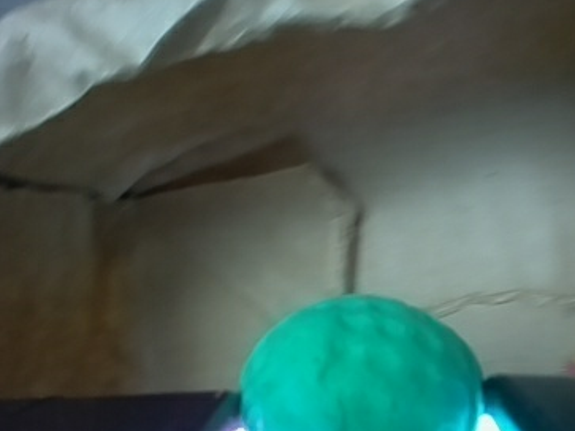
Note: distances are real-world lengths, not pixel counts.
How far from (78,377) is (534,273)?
0.16 metres

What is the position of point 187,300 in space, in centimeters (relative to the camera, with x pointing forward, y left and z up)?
(20.2, 3.8, -3.2)

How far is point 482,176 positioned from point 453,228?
0.02 meters

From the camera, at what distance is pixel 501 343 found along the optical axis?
169 millimetres

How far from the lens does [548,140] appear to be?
17.1cm

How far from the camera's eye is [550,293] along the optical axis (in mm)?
165

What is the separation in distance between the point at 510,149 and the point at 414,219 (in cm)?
4.1

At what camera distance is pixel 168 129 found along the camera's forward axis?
17.2cm

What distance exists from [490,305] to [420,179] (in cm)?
5.0

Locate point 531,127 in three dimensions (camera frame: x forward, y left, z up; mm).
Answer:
(173, -83, 31)

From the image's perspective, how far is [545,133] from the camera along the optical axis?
171 mm

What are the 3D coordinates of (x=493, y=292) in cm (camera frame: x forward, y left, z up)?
(17.2, -7.0, -2.6)

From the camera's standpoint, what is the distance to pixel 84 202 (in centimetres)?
18.8

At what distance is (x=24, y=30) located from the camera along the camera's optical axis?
0.10m

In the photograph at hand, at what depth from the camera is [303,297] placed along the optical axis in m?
0.19

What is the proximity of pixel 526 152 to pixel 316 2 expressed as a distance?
0.360ft

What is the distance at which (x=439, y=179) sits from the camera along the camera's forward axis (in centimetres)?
18.2
